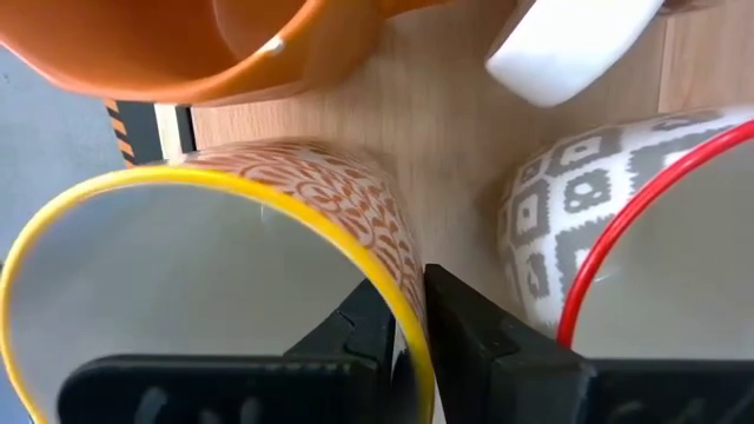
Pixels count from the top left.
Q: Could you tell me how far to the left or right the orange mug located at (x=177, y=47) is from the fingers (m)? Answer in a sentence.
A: Centering the tool tip on the orange mug located at (x=177, y=47) calls for a sideways translation of 0.076 metres to the left.
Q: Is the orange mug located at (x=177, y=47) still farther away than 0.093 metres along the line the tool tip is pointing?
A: nope
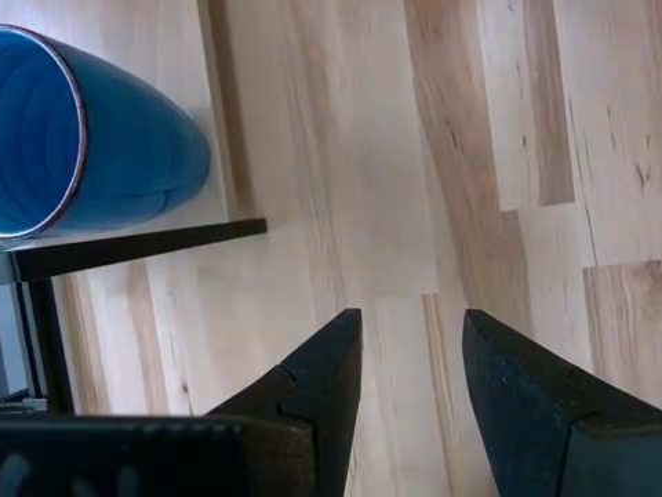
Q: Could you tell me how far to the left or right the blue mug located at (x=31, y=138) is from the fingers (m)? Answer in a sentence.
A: Centering the tool tip on the blue mug located at (x=31, y=138) calls for a sideways translation of 0.187 metres to the left.
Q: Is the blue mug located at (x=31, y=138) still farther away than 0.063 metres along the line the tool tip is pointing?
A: yep
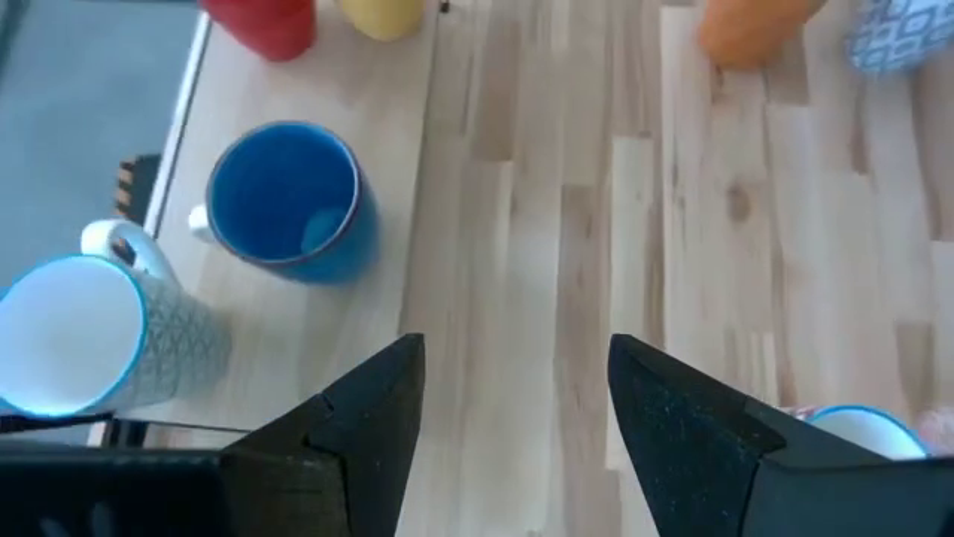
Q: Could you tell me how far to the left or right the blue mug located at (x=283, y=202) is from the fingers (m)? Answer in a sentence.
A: Centering the tool tip on the blue mug located at (x=283, y=202) calls for a sideways translation of 0.145 metres to the left.
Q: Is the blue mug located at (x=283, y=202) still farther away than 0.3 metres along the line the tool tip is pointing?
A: nope
